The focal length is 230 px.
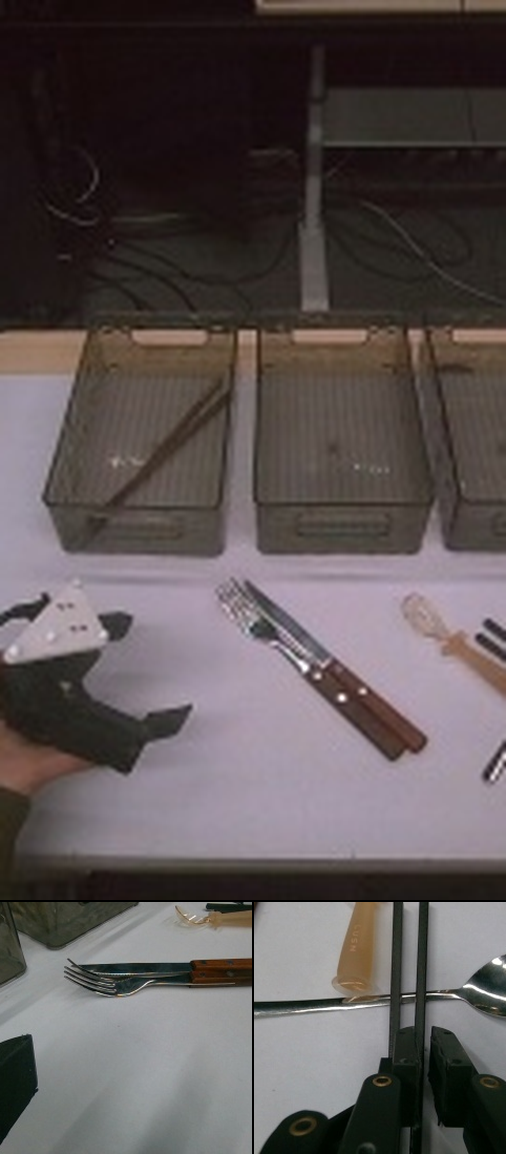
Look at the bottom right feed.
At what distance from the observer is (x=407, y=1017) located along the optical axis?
0.11 meters

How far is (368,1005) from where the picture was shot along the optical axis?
4.95 inches

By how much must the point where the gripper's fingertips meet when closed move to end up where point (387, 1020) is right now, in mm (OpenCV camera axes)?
(-14, -11, 10)

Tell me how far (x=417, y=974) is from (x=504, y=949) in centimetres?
5.4

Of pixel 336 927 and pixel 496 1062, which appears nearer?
pixel 496 1062

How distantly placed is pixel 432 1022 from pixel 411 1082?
46mm

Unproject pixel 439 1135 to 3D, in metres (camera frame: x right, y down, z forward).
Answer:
(0.023, 0.041, 0.084)

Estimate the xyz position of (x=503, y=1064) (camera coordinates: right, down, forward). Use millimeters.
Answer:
(59, 17, 105)

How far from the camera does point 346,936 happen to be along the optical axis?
0.420ft

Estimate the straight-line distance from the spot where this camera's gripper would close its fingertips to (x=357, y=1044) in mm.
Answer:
31

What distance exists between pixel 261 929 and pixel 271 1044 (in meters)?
0.08

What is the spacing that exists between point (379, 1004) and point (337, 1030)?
26 millimetres

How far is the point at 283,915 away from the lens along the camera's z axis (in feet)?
0.52

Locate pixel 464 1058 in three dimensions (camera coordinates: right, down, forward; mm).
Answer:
(27, 10, 72)

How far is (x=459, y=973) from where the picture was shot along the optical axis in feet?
0.41

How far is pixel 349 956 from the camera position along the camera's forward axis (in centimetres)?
12.0

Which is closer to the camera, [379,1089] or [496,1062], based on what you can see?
[379,1089]

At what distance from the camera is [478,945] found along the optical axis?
0.427 feet

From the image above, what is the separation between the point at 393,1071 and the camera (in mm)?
73

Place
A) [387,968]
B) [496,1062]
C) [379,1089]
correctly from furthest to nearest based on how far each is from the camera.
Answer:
[387,968] → [496,1062] → [379,1089]

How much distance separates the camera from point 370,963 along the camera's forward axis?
0.400 feet

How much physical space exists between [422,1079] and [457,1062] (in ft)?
0.08

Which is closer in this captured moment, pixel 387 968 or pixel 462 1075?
pixel 462 1075

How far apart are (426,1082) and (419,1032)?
0.068 feet

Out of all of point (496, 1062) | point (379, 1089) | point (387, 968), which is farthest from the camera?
point (387, 968)

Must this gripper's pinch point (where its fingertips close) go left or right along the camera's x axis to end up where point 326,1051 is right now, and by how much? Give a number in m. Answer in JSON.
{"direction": "left", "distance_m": 0.046}

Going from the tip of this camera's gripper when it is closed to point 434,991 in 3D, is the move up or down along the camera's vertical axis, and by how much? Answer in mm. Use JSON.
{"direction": "up", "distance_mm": 26}
